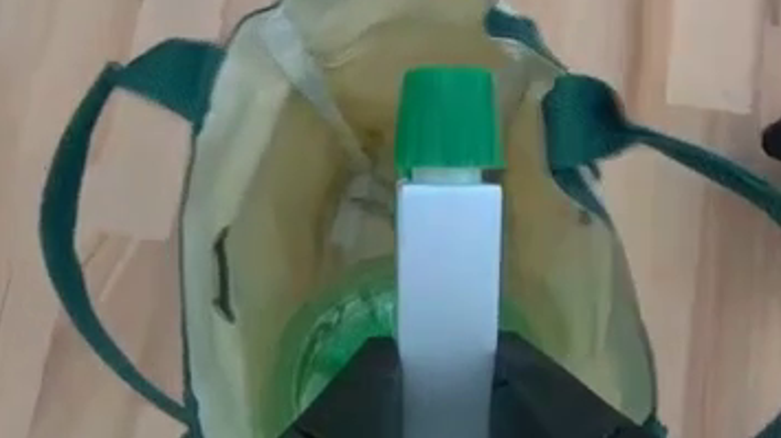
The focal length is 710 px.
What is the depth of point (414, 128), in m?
0.10
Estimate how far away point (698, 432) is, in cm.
31.3
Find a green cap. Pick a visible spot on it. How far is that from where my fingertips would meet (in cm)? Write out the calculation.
Where the fingertips would meet: pixel (439, 366), depth ≈ 10.9 cm
Green cap: pixel (447, 119), depth ≈ 9.6 cm
Ahead = object depth − fingertip depth = 9.6 − 10.9 = -1.3 cm
Right of the fingertips ≈ 0.0 cm
Down from the fingertips ≈ -3.5 cm
Straight-line distance = √(ahead² + right² + down²) = √((-1.3)² + 0.0² + (-3.5)²) = 3.7 cm
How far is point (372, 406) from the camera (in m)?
0.08
